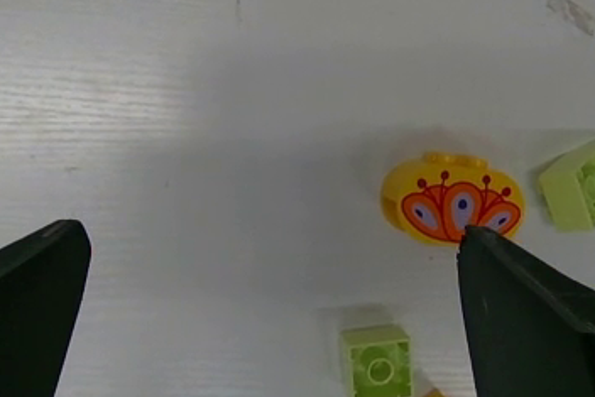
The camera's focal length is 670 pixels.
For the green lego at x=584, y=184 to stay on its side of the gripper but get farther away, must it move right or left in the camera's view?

Right

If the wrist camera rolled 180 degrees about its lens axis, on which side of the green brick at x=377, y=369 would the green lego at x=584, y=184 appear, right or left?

Left

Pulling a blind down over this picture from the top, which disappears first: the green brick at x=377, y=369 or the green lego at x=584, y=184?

The green lego

